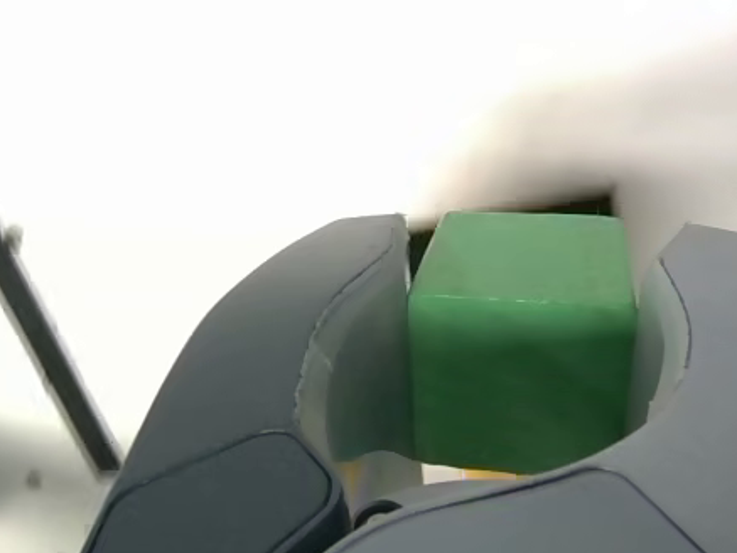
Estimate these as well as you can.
the spot at 123,420 camera depth: 35 cm.
which farther the spot at 690,538 vs the spot at 19,290: The spot at 19,290.
camera-nearest of the spot at 120,445 and the spot at 130,540: The spot at 130,540.
the spot at 54,2 z distance from camera: 26 cm.
